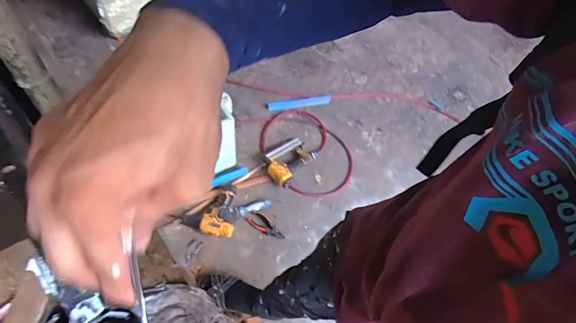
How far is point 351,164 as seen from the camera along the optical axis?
1.55 metres

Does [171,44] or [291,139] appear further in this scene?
[291,139]

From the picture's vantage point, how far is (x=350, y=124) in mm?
1653

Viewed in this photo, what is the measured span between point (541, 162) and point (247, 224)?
118.1 centimetres

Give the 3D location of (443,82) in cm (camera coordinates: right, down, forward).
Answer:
(82.6, -41.8, 191.1)

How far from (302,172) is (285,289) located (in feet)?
2.10

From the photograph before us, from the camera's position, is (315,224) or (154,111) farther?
(315,224)

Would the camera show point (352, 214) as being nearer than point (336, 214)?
Yes

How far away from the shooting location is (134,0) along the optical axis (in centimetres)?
174.5

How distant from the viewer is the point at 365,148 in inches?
62.98

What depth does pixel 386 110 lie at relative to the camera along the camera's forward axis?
171.6 centimetres

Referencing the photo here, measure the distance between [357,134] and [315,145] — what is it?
0.641 feet

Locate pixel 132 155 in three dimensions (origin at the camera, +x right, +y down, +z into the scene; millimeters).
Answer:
(-70, -3, 163)

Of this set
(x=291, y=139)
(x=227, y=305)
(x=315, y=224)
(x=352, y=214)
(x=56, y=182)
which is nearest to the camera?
(x=56, y=182)

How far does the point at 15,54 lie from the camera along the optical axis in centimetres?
82.5

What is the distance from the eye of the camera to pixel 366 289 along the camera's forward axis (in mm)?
504

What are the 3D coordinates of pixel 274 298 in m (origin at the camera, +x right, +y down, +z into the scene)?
(-0.039, 0.385, 1.011)

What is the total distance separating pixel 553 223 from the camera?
0.23m

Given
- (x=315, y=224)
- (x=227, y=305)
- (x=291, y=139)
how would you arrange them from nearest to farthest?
(x=227, y=305), (x=315, y=224), (x=291, y=139)

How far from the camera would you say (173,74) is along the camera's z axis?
171mm

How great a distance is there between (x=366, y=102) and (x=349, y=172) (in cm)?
41.8

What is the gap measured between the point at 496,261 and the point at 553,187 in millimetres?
73
